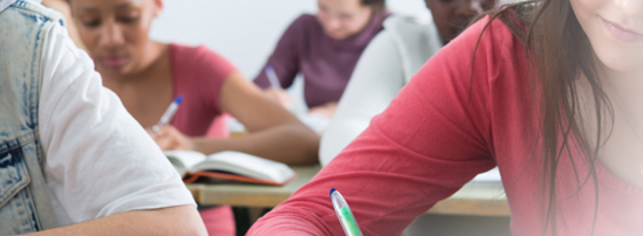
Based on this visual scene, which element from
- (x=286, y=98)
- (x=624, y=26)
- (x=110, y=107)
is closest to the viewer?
(x=624, y=26)

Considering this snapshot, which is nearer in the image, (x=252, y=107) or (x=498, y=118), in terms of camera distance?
(x=498, y=118)

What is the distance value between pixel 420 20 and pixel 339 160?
56.0 inches

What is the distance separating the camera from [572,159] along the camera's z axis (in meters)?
1.06

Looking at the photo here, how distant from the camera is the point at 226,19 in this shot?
4.53 m

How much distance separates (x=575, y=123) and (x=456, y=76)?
140 millimetres

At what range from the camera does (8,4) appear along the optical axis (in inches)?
46.4

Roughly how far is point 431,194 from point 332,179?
0.12 metres

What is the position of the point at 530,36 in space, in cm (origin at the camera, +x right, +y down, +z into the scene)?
(23, -9, 106)

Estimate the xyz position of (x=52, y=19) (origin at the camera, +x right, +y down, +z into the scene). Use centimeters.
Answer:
(-34, -12, 118)

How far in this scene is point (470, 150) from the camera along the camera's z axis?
1093 millimetres

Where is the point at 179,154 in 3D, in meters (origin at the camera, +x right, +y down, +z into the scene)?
(-0.29, 0.07, 1.91)

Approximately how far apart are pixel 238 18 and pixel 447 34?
93.2 inches

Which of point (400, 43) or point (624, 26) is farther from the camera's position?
point (400, 43)

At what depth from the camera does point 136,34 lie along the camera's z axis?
2.34 metres

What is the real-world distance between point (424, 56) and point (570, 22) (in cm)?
126

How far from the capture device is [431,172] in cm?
106

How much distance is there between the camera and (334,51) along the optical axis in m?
4.28

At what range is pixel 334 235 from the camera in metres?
0.99

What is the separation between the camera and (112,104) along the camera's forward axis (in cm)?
114

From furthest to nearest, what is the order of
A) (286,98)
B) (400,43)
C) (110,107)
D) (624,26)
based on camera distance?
(286,98), (400,43), (110,107), (624,26)

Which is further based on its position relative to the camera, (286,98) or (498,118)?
(286,98)

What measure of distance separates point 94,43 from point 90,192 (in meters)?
1.30
